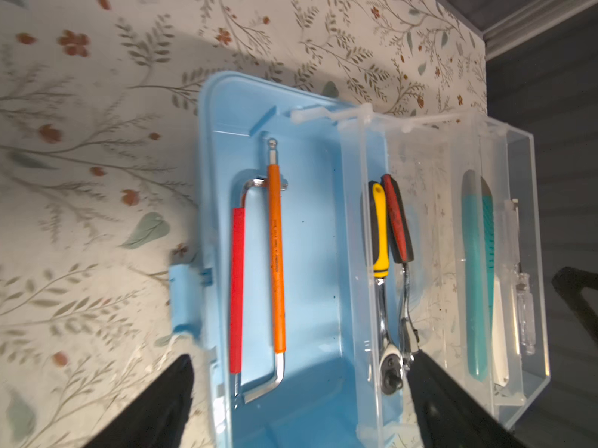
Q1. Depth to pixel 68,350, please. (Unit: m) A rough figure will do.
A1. Roughly 0.16 metres

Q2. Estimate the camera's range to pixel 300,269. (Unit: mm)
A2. Roughly 252 millimetres

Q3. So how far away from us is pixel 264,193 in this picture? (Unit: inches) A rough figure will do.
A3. Roughly 9 inches

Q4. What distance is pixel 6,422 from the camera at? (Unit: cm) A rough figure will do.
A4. Roughly 15 centimetres

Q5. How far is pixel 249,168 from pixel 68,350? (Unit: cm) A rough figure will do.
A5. Roughly 17 centimetres

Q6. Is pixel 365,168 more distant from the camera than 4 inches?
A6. Yes

